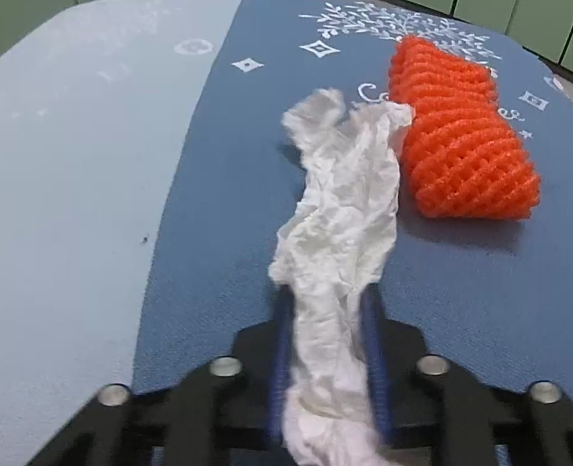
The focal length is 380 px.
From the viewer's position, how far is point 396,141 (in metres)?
0.14

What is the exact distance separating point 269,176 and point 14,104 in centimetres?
21.5

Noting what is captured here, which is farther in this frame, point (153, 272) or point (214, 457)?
point (153, 272)

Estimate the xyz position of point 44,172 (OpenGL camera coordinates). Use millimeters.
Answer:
(-134, 29, -171)

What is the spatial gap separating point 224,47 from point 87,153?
14.8 cm

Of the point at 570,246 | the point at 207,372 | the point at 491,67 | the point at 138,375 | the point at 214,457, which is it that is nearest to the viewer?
the point at 214,457

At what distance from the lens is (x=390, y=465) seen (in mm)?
78

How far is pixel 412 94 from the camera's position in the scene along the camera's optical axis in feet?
0.51

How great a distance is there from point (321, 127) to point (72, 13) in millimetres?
401

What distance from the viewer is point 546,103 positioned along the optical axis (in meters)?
0.25

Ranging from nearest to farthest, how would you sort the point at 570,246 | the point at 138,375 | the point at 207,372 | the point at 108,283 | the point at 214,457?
1. the point at 214,457
2. the point at 207,372
3. the point at 138,375
4. the point at 108,283
5. the point at 570,246

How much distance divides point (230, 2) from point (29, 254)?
334 millimetres

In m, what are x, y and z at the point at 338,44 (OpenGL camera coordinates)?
(0.041, 0.158, -0.284)

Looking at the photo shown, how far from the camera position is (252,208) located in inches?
6.45

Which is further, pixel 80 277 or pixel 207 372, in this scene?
pixel 80 277

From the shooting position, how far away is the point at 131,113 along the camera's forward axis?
20.8 centimetres

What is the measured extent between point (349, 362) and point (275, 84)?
192 mm

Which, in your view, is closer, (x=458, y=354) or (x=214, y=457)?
(x=214, y=457)

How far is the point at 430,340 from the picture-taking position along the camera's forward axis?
0.13 m

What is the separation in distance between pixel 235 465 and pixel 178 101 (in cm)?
19.9

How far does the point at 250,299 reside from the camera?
0.14 m

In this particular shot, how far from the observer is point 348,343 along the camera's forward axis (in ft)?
0.34

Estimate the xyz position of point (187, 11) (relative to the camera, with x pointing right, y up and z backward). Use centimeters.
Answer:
(-10.9, 22.5, -32.8)
